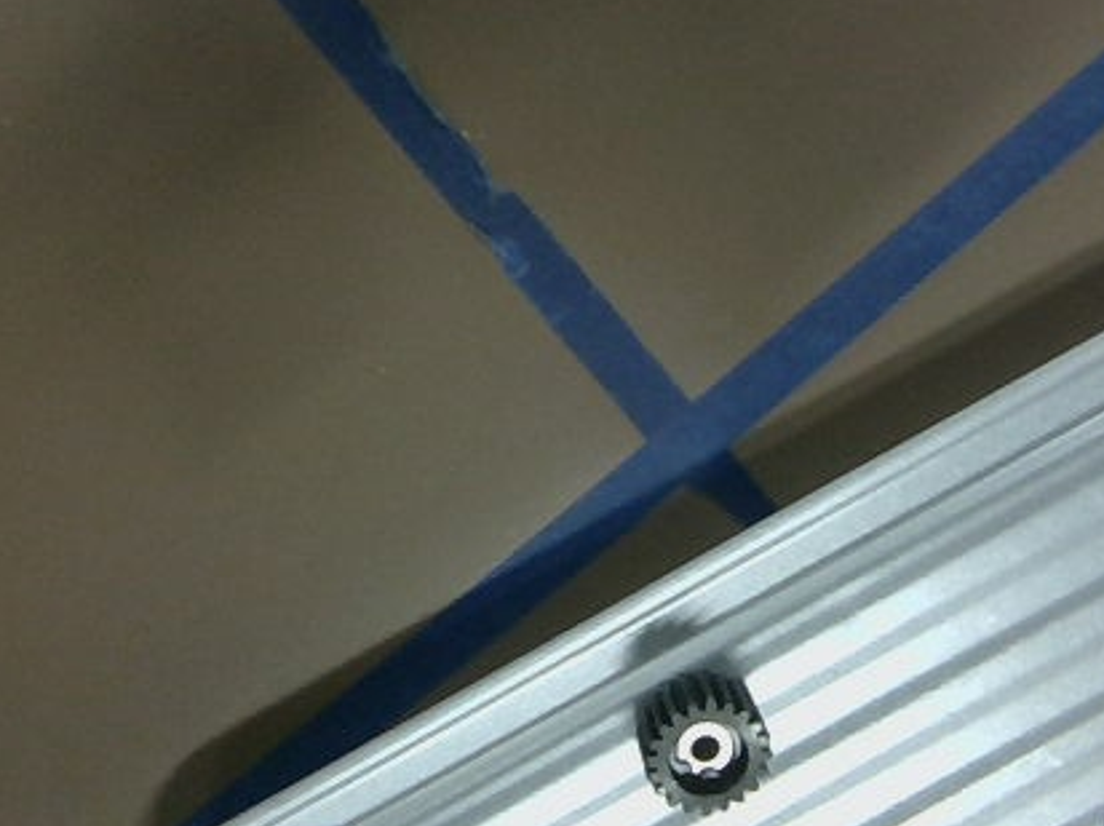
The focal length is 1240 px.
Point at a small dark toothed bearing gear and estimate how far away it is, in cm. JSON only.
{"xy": [701, 725], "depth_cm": 21.0}
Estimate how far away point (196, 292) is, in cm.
20.4
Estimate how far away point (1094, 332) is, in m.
0.217
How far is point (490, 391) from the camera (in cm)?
21.1
